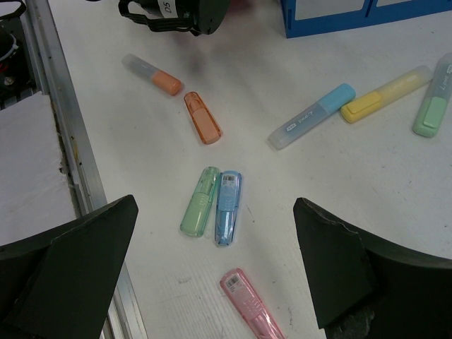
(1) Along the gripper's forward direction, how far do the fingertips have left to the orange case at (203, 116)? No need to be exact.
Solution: About 20 cm, forward only.
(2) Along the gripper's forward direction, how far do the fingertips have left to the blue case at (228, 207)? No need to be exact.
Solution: About 8 cm, forward only.
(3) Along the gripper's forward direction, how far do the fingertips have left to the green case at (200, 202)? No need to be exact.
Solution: About 9 cm, forward only.
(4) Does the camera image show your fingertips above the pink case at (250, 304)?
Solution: Yes.
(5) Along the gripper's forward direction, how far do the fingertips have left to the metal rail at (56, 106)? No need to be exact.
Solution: About 28 cm, forward only.
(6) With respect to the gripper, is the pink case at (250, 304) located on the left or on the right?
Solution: right
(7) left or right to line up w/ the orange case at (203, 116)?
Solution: My answer: left.
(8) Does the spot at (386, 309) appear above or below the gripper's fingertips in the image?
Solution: In the image, the spot at (386, 309) is below the gripper's fingertips.
